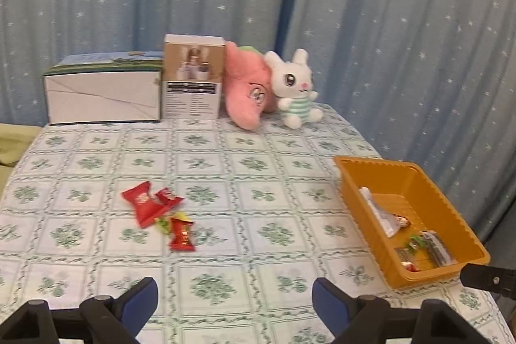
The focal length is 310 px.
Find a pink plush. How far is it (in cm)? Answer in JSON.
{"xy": [247, 73], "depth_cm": 65.8}
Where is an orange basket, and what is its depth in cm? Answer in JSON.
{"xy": [401, 187], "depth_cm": 55.8}
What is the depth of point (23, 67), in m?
0.882
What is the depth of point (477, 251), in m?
0.380
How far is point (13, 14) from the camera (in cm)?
73.5
